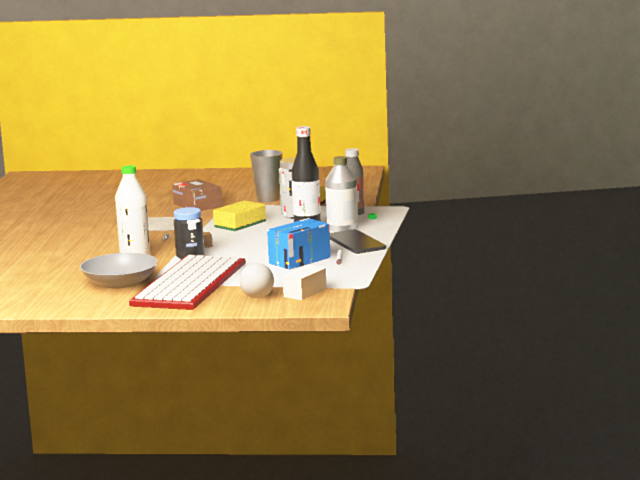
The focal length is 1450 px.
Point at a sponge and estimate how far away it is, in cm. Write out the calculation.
Location: (239, 215)
Edges: (214, 223), (264, 208)
Span in pixels = √((264 − 214)² + (223 − 208)²) = 52 px
Real span ≈ 11.9 cm
Depth = focal length × real span ÷ span in pixels = 1450 × 11.9 ÷ 52 = 331.8 cm
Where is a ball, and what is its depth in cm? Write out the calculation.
Location: (256, 280)
Edges: (239, 280), (273, 280)
Span in pixels = 273 − 239 = 34 px
Real span ≈ 6.4 cm
Depth = focal length × real span ÷ span in pixels = 1450 × 6.4 ÷ 34 = 272.9 cm
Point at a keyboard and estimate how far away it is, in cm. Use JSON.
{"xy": [188, 282], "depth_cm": 281.9}
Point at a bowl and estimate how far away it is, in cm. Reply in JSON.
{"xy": [119, 269], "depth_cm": 293.8}
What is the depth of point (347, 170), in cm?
317.6
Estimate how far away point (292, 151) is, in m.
3.826
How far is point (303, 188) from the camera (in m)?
3.164
